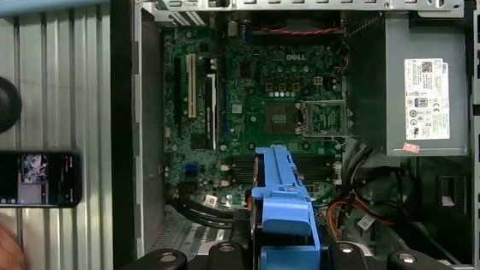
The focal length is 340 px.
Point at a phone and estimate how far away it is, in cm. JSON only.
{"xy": [22, 179], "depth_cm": 46.7}
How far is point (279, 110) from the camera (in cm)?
46.3
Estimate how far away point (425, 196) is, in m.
0.450
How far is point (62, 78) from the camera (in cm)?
47.8
